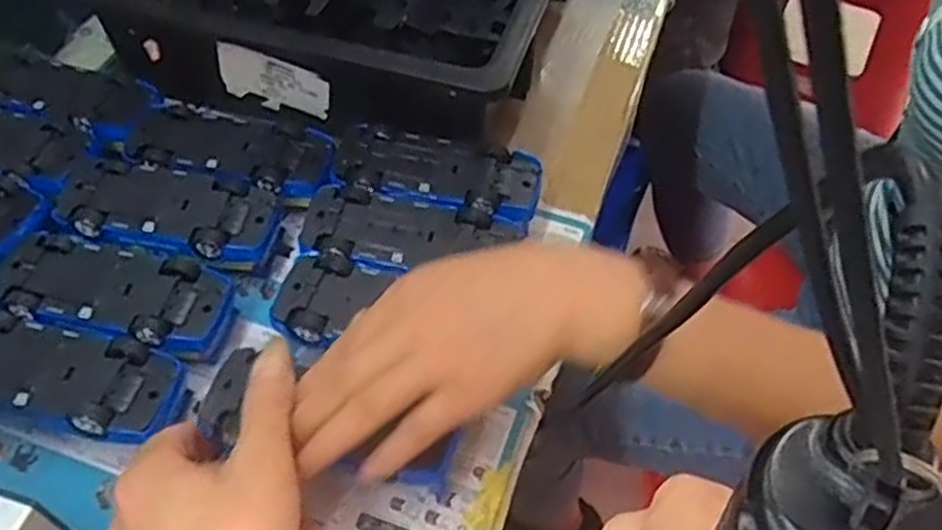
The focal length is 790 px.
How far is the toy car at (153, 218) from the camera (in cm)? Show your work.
Edges: (59, 193), (276, 232)
Actual span ≈ 13.5 cm
Span in pixels = sqrt((276 - 59)^2 + (232 - 193)^2) = 220 px
Depth = focal length * actual span / span in pixels = 790 * 13.5 / 220 = 48.5 cm
